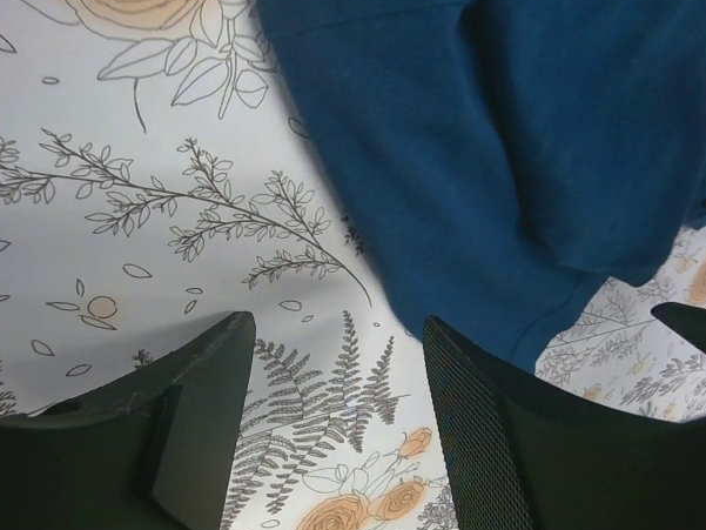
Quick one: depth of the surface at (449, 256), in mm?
~168 millimetres

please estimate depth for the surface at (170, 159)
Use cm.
~12.2 centimetres

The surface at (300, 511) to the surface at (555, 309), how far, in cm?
~15.3 centimetres

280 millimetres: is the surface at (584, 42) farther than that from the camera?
no

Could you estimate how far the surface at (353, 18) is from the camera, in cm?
~11.0 centimetres

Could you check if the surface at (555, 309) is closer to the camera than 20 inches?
yes

